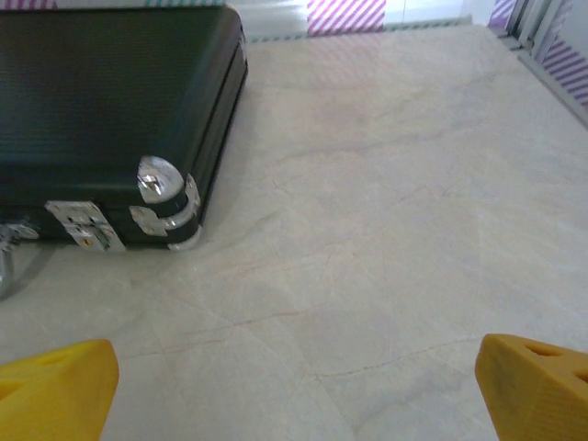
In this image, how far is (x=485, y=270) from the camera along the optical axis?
0.655 ft

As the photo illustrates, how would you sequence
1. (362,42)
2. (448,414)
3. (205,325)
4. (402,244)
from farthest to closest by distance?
(362,42), (402,244), (205,325), (448,414)

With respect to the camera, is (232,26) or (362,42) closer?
(232,26)

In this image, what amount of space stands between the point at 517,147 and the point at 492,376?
0.757 feet

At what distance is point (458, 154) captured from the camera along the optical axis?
26.1cm

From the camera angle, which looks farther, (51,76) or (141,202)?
(51,76)

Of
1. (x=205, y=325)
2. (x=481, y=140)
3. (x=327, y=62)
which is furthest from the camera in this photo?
(x=327, y=62)

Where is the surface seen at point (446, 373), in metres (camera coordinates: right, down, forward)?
(0.072, 0.070, 0.166)

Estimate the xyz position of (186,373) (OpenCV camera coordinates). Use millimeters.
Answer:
(-49, 72, 171)

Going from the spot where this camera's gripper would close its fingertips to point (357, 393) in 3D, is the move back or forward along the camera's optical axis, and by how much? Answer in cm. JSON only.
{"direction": "forward", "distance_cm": 7.0}

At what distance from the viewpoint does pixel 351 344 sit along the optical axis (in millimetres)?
177

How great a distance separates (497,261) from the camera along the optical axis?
0.203m

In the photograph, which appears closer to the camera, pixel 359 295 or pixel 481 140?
pixel 359 295

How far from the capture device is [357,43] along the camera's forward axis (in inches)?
14.88

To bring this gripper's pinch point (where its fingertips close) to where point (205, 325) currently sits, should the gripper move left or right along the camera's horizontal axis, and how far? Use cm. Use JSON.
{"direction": "left", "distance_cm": 4.5}

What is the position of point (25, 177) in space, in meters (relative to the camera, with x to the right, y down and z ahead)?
(-0.127, -0.021, 0.172)

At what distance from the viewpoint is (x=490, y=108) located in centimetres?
29.5

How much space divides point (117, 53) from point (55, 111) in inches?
2.61

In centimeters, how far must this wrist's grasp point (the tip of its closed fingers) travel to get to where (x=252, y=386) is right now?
8.7

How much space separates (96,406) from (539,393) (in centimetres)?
9.8

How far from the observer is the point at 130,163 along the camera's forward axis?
17.1cm

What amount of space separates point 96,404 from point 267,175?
0.189 metres

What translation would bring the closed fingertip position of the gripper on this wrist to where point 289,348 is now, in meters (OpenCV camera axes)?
(-0.001, 0.027, 0.084)

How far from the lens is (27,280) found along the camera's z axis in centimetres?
20.8

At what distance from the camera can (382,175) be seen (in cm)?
25.1

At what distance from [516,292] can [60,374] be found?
0.205 metres

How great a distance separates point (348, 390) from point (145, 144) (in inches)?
5.98
